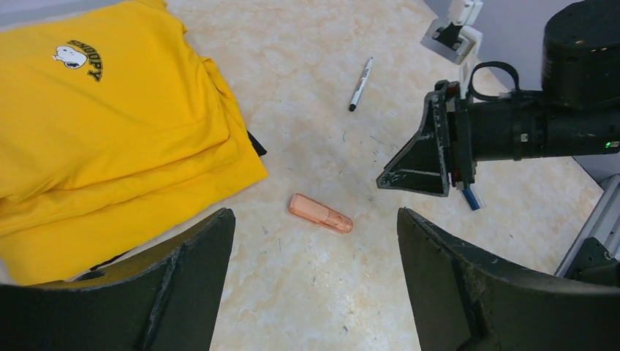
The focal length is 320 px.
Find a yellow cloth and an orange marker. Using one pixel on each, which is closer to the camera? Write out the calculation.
Yellow cloth: pixel (126, 146), depth ≈ 32.8 cm
Orange marker: pixel (313, 211), depth ≈ 39.2 cm
Depths: 32.8 < 39.2
Closer: yellow cloth
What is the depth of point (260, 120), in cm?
44.1
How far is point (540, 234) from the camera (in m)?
0.515
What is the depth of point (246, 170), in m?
0.375
